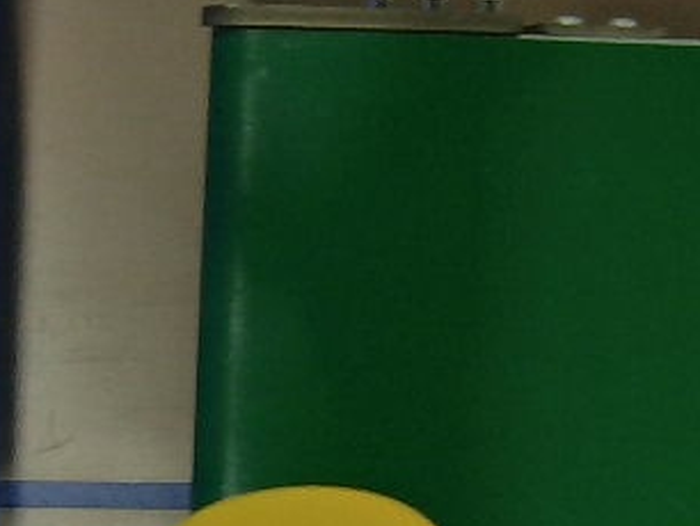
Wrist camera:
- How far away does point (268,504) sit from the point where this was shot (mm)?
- Approx. 165 mm
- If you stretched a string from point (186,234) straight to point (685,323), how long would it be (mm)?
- Approx. 153 mm
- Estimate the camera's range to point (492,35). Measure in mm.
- Approx. 277 mm
